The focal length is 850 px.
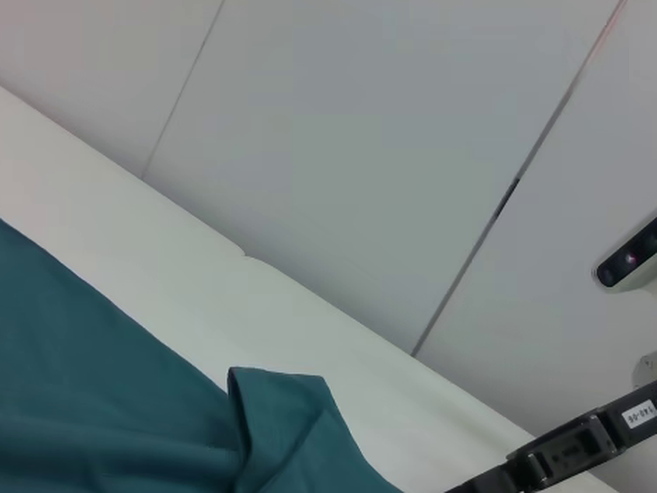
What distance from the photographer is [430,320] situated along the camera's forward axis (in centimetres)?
87.3

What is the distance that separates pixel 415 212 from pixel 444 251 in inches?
1.99

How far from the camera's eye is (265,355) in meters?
0.632

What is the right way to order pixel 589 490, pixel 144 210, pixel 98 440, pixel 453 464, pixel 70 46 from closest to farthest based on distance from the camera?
pixel 98 440 → pixel 453 464 → pixel 589 490 → pixel 144 210 → pixel 70 46

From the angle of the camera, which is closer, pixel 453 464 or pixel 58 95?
pixel 453 464

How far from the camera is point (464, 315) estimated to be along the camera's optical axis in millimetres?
861

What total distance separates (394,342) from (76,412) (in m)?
0.515

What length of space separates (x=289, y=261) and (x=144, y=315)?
0.361m

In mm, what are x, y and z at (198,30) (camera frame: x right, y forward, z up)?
(-148, 972, 245)

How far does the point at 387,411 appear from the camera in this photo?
2.147 ft

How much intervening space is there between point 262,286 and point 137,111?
1.053 ft

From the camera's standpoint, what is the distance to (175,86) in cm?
98.4

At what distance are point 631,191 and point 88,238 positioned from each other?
0.487 m

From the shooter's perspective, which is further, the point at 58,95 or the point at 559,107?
the point at 58,95

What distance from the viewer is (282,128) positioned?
0.935 m

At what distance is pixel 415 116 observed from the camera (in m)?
0.881

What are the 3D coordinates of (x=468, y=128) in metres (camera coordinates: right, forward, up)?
(0.138, 0.861, 0.117)

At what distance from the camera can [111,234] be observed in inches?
28.32

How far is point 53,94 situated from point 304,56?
333 millimetres

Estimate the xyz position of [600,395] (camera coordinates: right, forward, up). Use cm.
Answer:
(25.3, 81.4, -14.0)

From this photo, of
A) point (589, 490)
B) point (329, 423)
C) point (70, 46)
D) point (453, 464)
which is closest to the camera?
point (329, 423)

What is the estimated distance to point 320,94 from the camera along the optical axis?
36.18 inches

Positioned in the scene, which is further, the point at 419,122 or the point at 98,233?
the point at 419,122
